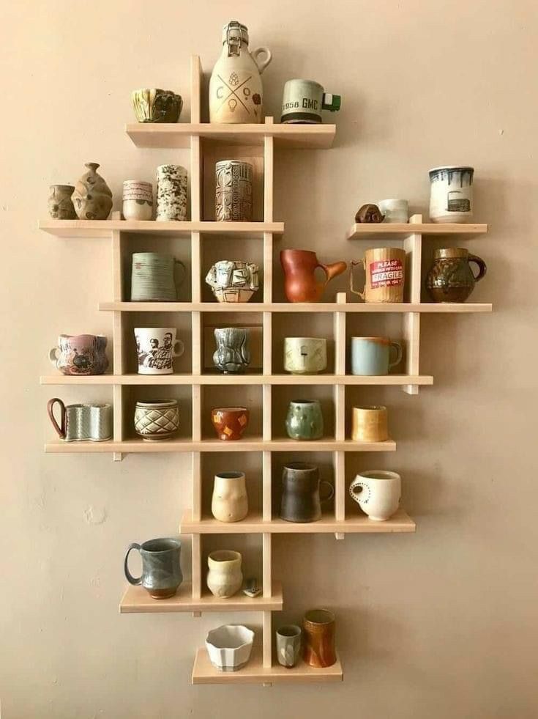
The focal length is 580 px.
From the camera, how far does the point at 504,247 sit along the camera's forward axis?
1185 mm

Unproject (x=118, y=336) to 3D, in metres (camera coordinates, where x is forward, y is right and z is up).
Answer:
(1.09, -0.28, 0.04)

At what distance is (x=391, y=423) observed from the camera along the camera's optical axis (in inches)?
46.8

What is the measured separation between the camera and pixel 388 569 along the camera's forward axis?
3.98 ft

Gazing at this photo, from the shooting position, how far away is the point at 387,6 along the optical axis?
1.15 m

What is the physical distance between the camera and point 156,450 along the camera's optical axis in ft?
3.52

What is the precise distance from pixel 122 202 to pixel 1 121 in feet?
0.96

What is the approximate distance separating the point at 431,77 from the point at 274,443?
791 mm

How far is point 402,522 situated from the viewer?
1.11 meters

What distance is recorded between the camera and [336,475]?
1129 millimetres

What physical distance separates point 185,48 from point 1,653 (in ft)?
4.21

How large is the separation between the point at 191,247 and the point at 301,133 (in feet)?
0.96

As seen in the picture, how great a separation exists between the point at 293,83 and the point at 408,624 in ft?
3.62

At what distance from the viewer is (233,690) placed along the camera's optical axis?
1216 mm

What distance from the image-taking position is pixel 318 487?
1118mm

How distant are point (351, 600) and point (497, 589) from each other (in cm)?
31

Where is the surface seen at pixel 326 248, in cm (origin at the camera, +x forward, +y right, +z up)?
(117, 12, 22)

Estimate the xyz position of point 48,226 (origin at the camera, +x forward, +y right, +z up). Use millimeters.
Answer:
(1057, -402, 242)
